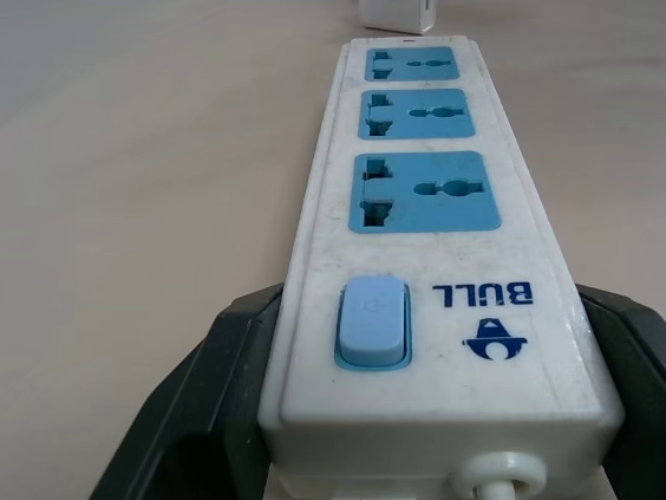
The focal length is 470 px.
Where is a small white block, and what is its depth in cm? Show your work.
Location: (396, 7)
Opposite edges: (359, 7), (436, 7)
Span in the image = 436 - 359 = 77 px
Real span ≈ 4.9 cm
Distance from the camera = focal length · real span / span in the image = 470 · 4.9 / 77 = 29.9 cm
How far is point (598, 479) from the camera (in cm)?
8.9
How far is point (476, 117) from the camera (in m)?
0.139
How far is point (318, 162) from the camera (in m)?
0.126
